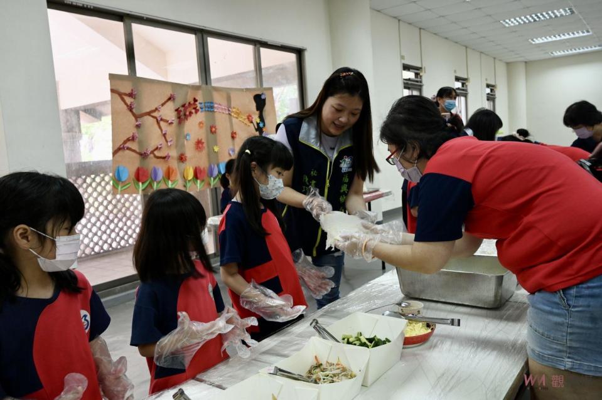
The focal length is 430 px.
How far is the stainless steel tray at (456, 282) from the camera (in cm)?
141.6
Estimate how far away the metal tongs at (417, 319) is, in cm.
122.0
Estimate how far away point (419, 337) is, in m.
1.139
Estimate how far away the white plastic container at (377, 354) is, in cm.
115.9
